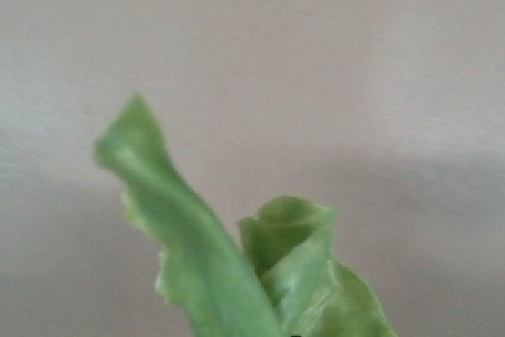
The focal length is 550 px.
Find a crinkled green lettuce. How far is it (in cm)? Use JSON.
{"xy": [278, 290], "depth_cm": 13.6}
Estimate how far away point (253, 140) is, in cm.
26.5
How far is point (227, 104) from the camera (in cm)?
26.3
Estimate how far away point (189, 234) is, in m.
0.119
